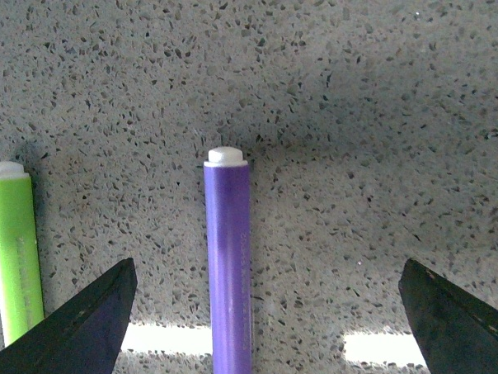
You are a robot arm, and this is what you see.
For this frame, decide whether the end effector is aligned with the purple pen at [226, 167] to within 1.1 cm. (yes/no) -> No.
